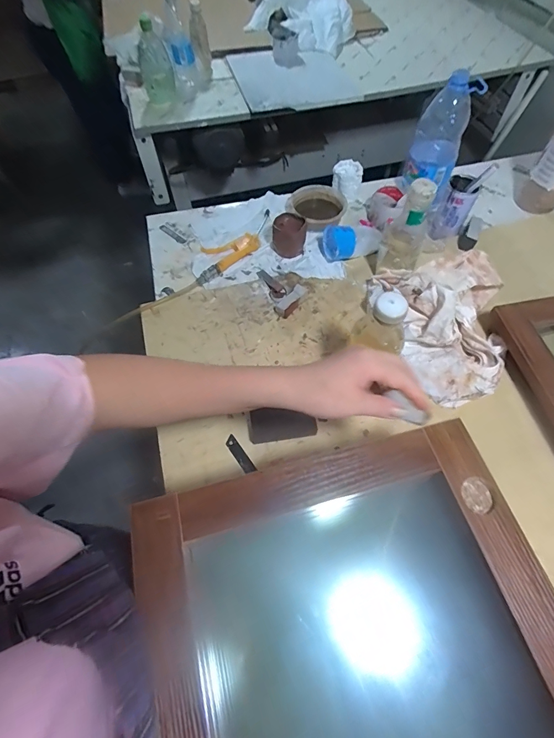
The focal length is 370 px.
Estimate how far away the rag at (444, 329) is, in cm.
62.5
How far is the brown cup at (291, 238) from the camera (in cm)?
76.7
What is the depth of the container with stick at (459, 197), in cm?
74.5
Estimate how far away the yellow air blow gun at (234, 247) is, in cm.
78.6
